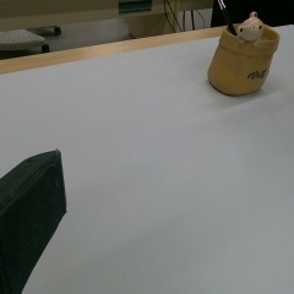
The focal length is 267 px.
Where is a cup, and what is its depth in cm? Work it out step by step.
Location: (244, 61)
Opposite edges: (217, 49), (269, 68)
Apparent size = sqrt((269 - 217)**2 + (68 - 49)**2) = 55 px
Real size ~ 7.5 cm
Depth = focal length * real size / apparent size = 267 * 7.5 / 55 = 36.4 cm
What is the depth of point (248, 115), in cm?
34.2
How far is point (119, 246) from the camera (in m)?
0.200
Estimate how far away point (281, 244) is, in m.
0.210
